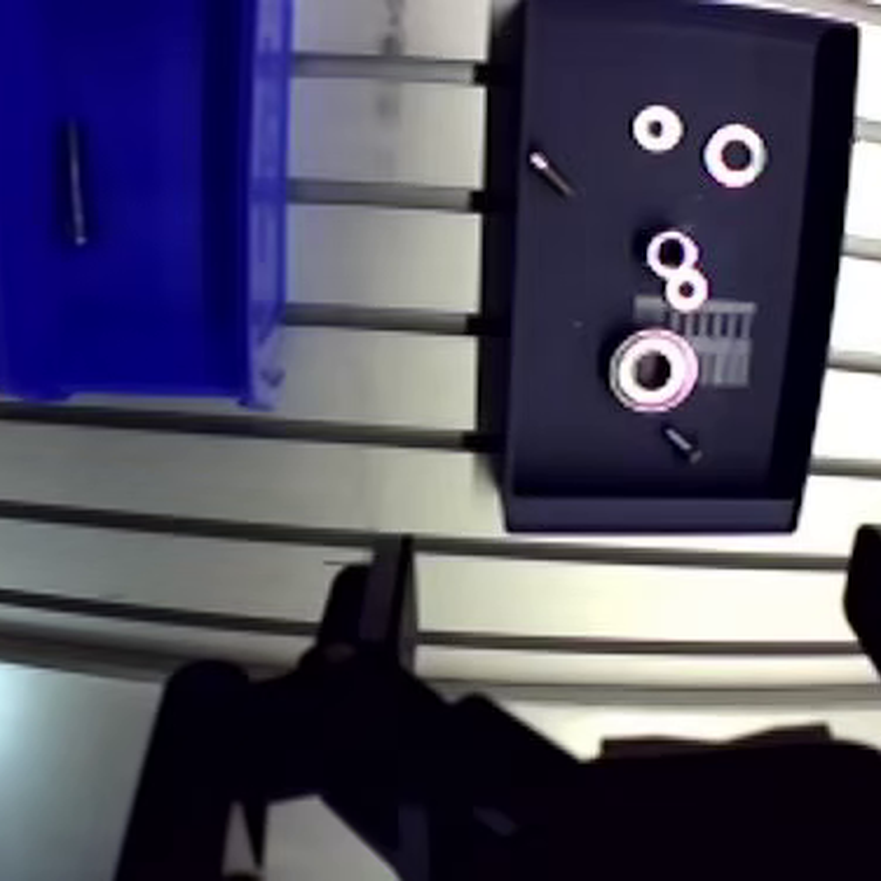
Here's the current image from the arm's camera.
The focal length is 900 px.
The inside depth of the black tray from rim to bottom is 1.0 in.
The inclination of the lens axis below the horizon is 68°.
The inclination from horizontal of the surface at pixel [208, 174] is 1°.
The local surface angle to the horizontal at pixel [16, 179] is 86°.
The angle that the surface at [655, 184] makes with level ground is 1°.
